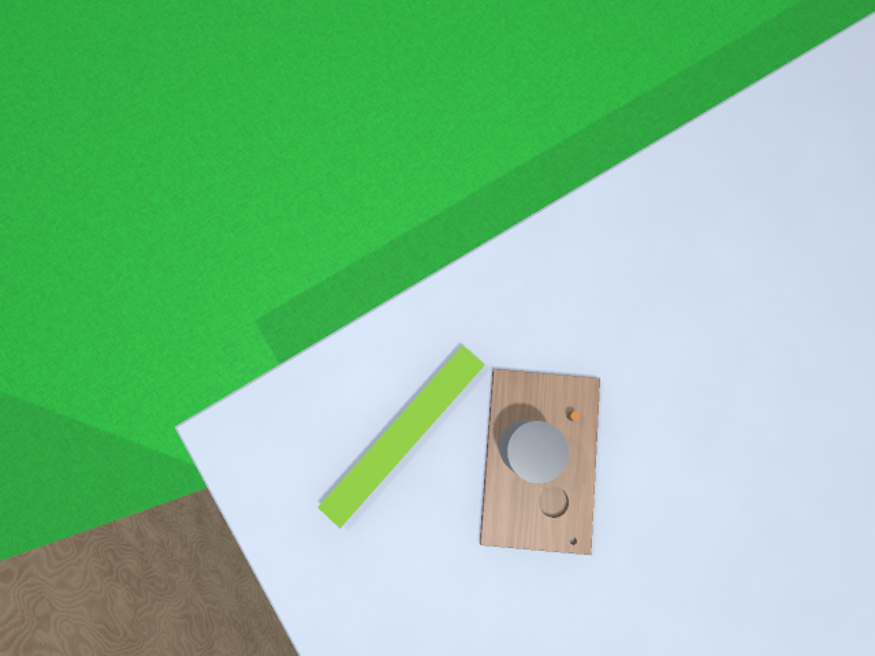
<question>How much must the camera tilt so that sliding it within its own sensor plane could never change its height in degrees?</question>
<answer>8</answer>
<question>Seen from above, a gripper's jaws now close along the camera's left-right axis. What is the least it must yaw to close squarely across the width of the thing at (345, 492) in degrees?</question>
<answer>38</answer>
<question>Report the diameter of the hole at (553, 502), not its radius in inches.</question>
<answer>0.9</answer>
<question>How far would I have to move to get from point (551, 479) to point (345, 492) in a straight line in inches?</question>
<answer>5.8</answer>
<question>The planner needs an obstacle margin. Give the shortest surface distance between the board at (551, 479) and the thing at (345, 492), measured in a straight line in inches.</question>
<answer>0.3</answer>
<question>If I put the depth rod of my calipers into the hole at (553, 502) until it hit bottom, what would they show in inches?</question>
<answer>0.3</answer>
